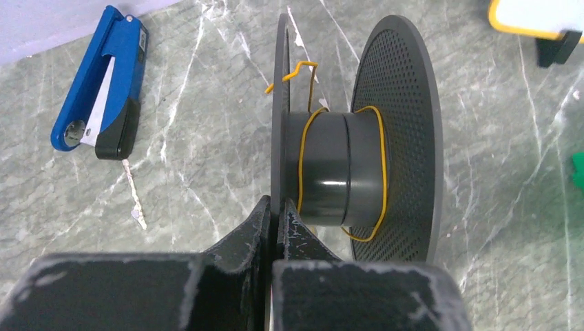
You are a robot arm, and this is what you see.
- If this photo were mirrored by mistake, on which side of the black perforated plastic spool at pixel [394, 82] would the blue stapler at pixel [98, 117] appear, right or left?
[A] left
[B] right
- B
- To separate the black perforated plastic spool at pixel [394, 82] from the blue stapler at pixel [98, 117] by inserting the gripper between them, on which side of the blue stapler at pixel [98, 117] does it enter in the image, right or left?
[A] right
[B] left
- A
